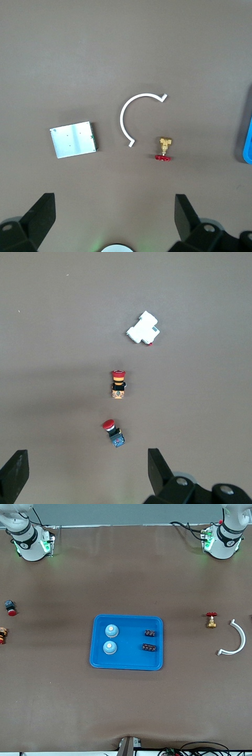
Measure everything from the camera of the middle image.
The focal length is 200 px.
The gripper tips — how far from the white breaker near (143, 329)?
That's about 426 mm.
